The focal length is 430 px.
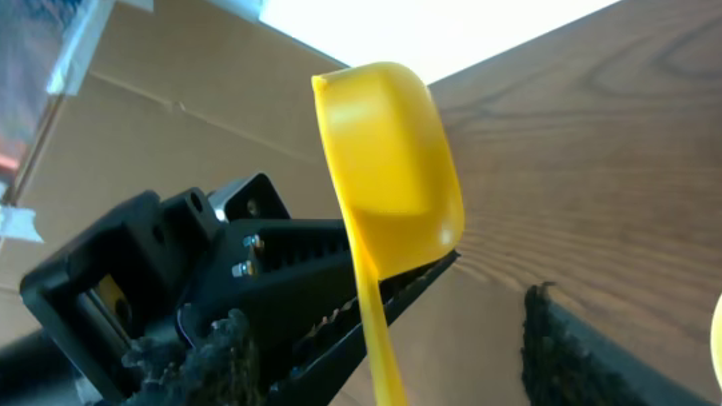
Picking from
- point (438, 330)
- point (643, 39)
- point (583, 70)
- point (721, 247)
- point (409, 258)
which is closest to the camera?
point (409, 258)

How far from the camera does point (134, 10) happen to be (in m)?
0.796

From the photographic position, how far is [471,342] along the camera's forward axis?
512mm

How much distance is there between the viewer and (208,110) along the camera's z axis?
2.761ft

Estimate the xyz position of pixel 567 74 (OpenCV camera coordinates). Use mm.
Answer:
(255, -159, 519)

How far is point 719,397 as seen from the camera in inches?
11.11

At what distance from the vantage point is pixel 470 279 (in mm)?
554

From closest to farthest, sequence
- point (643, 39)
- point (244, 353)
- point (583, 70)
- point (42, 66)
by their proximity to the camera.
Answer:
point (244, 353), point (643, 39), point (583, 70), point (42, 66)

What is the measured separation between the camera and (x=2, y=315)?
0.754 m

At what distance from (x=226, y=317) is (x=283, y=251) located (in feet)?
0.151

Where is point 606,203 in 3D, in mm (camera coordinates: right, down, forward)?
(237, 1, 409)

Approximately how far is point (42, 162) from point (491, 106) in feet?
2.506

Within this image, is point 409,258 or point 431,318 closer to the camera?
point 409,258

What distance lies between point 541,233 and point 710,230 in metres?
0.168

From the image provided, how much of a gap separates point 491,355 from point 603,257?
6.52 inches

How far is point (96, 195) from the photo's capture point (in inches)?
31.01

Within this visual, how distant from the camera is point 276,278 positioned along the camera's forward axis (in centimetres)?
12.1

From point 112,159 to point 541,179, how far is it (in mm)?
725

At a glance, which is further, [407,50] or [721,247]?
[407,50]

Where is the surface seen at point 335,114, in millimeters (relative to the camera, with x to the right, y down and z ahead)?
(-6, -23, 110)

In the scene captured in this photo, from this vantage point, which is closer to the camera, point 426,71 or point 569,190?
point 569,190

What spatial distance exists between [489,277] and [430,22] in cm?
40.8

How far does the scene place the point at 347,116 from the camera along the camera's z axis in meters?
0.109
